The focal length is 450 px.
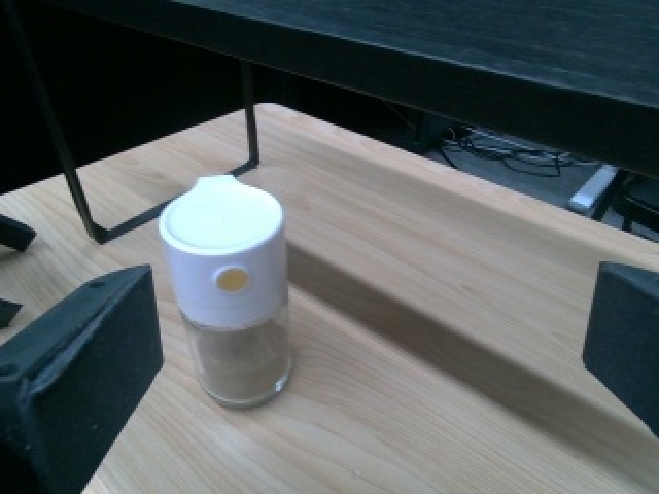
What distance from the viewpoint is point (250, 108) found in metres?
0.454

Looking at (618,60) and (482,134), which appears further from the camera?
(482,134)

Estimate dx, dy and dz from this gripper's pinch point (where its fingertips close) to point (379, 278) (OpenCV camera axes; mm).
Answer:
(31, 16, 238)

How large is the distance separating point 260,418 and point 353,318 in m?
0.097

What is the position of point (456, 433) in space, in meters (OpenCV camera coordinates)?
(0.071, 0.105, 0.250)

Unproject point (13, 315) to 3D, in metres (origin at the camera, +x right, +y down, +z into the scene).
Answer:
(-0.213, 0.046, 0.298)

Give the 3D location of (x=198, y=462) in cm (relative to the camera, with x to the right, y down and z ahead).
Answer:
(-6.9, 11.3, 23.3)

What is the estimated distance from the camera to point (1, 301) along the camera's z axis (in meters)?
0.289

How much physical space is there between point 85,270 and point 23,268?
1.92 inches

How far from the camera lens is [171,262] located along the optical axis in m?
0.196

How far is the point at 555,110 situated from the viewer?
0.336ft

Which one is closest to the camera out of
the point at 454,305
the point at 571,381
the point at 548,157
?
the point at 571,381

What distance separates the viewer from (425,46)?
12.2 centimetres

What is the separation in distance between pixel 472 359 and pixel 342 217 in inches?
7.08

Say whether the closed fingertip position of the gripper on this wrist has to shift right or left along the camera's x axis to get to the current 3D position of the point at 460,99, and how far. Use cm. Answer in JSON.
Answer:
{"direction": "right", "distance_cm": 2.5}

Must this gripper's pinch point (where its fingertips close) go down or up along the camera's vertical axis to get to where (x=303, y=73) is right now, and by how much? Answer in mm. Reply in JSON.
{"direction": "up", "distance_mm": 66}

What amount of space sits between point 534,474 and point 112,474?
21.9 cm

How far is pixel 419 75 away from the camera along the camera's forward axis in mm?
120

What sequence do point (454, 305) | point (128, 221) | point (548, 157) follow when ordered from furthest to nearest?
point (548, 157) > point (128, 221) > point (454, 305)

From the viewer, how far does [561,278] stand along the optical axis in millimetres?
357

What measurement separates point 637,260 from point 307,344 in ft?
0.952

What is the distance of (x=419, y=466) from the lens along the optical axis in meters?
0.234

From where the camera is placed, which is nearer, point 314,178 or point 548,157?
point 314,178

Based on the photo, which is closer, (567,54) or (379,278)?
(567,54)

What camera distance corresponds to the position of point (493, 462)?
0.237 metres

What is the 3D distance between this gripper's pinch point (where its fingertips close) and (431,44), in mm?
69

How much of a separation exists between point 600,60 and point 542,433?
211mm
